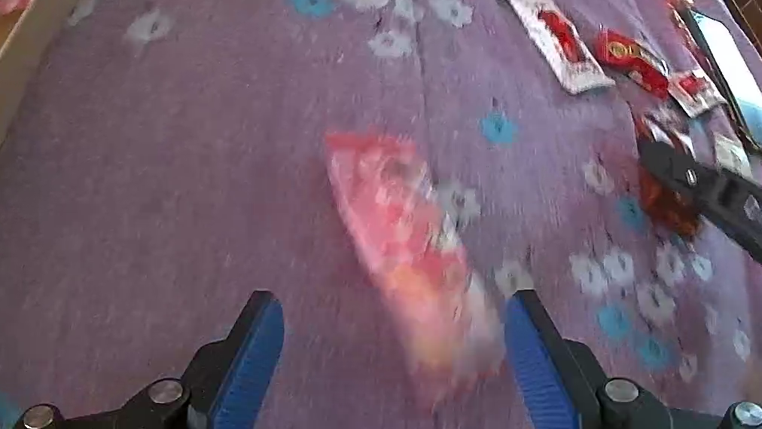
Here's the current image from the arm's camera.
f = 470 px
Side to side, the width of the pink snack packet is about 3.2 centimeters.
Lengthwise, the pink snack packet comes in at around 9.5 centimeters.
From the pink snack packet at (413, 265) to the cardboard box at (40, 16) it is 15.3 centimeters.
